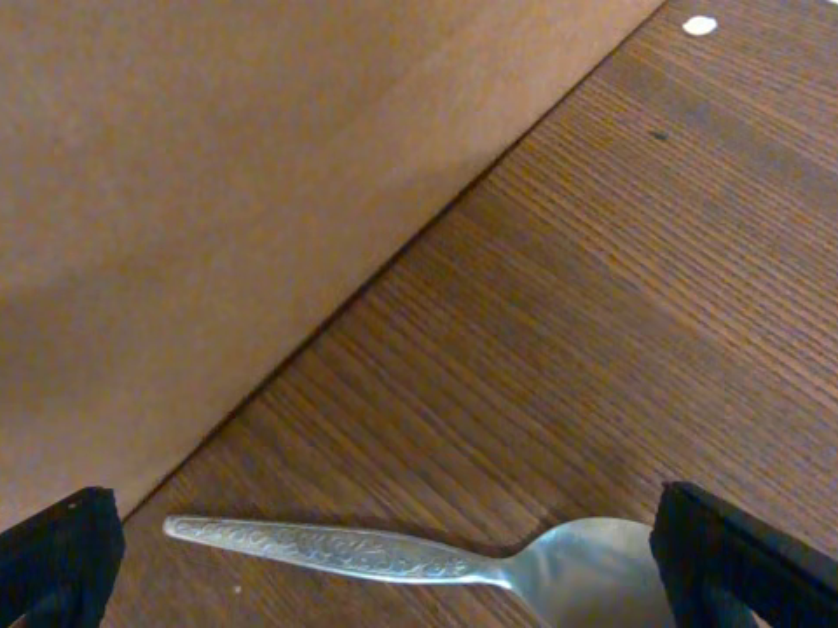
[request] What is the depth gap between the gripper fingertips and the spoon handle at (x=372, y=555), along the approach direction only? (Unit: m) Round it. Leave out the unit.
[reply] 0.03
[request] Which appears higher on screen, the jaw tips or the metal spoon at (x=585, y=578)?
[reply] the jaw tips
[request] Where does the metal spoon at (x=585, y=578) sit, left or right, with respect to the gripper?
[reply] right
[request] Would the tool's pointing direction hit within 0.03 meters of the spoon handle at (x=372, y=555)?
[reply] nope
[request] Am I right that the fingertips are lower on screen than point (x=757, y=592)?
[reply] nope
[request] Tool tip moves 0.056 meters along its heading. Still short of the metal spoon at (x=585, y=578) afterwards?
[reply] nope
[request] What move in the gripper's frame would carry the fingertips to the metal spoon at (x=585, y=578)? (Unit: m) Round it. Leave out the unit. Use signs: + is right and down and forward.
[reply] 0.05, 0.04, 0.02
